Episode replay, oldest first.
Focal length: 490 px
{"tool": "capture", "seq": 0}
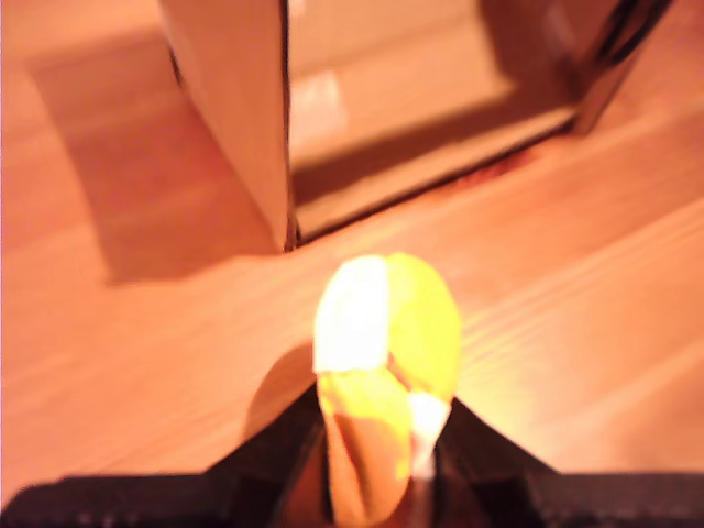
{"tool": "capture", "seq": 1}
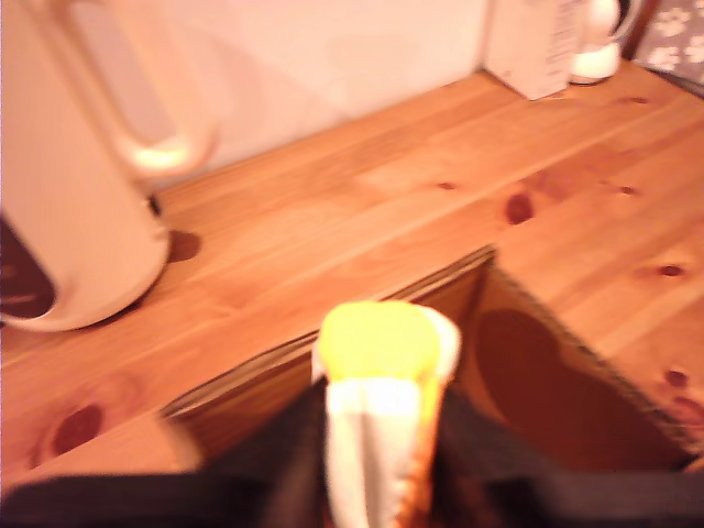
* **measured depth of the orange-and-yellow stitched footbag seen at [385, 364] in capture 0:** 0.091 m
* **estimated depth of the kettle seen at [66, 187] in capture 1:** 0.303 m
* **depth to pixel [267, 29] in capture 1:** 0.448 m
